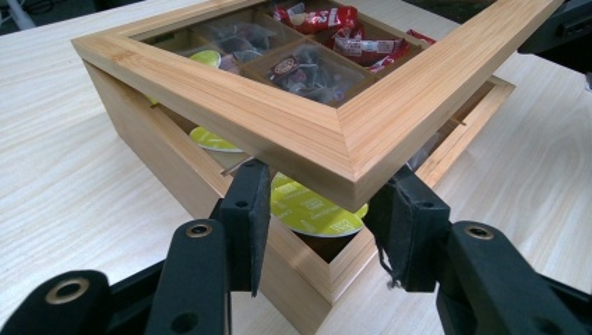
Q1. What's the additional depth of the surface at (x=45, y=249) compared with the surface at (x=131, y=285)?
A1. 13cm behind.

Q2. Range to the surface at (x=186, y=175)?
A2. Around 17cm.

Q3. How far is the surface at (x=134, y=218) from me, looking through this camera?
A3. About 21cm.

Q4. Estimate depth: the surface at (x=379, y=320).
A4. It's roughly 19cm from the lens.

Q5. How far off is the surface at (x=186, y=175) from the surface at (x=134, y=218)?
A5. My estimate is 7cm.

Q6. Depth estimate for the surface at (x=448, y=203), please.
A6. It's 25cm away.

